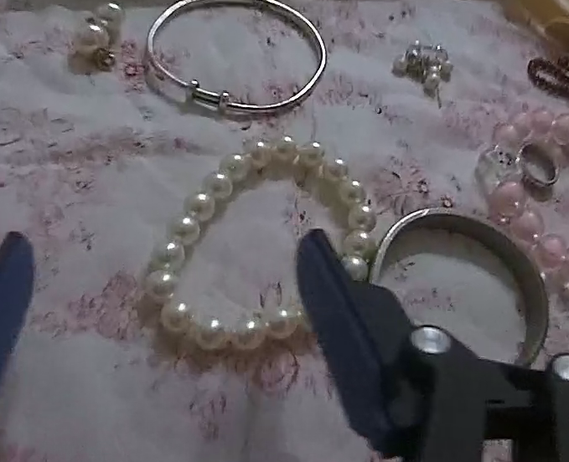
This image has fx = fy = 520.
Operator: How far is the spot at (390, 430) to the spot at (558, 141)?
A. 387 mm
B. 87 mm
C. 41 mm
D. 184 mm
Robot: D
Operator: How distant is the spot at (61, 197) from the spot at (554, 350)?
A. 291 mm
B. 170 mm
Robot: B
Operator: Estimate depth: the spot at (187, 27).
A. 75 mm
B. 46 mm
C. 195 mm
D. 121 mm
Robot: C
